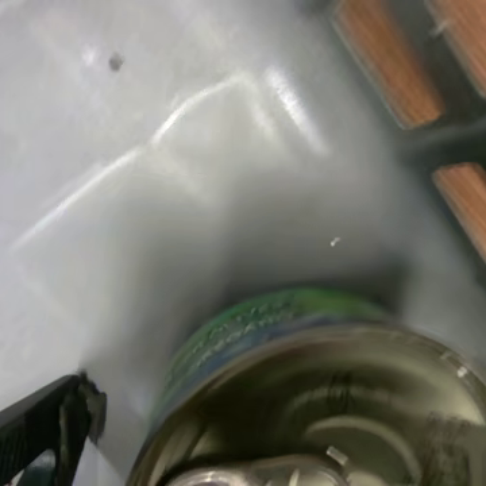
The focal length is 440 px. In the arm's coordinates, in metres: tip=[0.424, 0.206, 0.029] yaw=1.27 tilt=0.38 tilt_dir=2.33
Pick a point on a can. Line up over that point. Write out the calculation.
Can: at (301, 378)
Where the gripper would land: (290, 399)
Gap right in the picture: about -0.001 m
Gap up in the picture: about 0.014 m
Picture right, in the arm's axes = (cos(yaw), sin(yaw)) = (cos(1.27), sin(1.27)) = (0.296, 0.955)
Picture up, in the arm's axes = (-sin(yaw), cos(yaw)) = (-0.955, 0.296)
Move = gap right * picture right + gap up * picture up = -0.001 * (0.296, 0.955) + 0.014 * (-0.955, 0.296) = (-0.014, 0.003) m
Goal = tip + move = (0.424, 0.206) + (-0.014, 0.003) = (0.410, 0.209) m
Length of the move = sqrt((-0.014)^2 + 0.003^2) = 0.014 m
Already lined up (within 0.02 m)? 0.014 < 0.02, so yes
